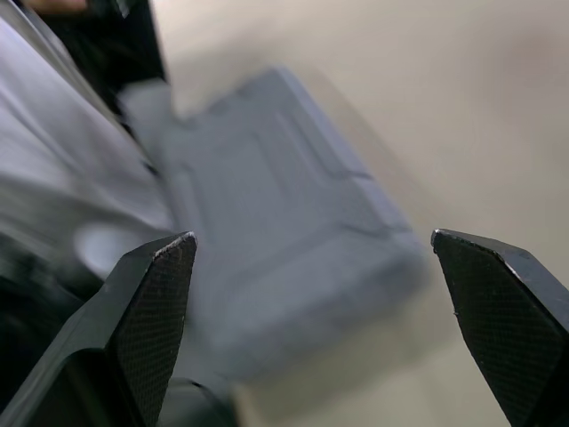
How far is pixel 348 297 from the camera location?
0.154 m

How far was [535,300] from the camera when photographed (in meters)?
0.060

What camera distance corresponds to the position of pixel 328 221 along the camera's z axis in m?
0.173

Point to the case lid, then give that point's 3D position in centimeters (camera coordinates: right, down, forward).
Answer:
[293,241], at (0.6, 1.3, 17.6)

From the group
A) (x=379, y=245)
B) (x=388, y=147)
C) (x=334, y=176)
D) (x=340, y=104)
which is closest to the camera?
(x=379, y=245)

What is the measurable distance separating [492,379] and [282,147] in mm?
167

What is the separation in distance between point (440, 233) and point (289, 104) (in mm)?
163

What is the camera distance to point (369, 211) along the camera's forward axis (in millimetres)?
167

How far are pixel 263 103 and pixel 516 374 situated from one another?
21.8cm

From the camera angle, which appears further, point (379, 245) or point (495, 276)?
point (379, 245)

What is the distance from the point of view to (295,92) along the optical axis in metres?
0.239

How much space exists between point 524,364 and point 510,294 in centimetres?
1.3

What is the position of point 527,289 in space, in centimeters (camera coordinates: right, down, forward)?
(4.6, 1.4, 6.2)

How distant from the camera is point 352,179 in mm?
181

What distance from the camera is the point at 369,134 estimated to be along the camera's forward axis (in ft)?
0.771

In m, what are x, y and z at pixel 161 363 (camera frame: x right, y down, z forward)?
(-0.024, 0.030, 0.070)

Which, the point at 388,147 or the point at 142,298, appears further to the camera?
the point at 388,147

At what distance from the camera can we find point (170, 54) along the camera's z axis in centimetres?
53.2
